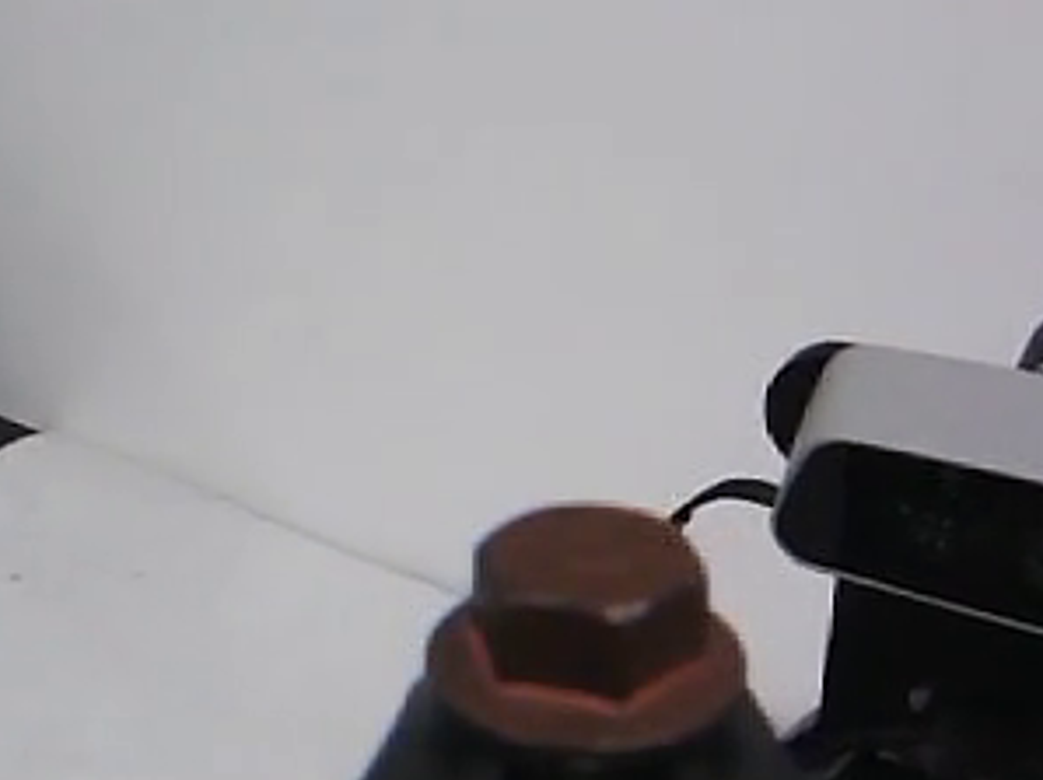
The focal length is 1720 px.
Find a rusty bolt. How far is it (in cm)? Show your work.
Location: (586, 645)
Opposite edges: (442, 629), (726, 629)
Size in pixels = 726 - 442 = 284 px
Physical size ≈ 1.7 cm
Depth = focal length * physical size / size in pixels = 1720 * 1.7 / 284 = 10.3 cm
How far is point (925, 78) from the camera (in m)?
0.644
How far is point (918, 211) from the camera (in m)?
0.665
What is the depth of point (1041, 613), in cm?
21.3
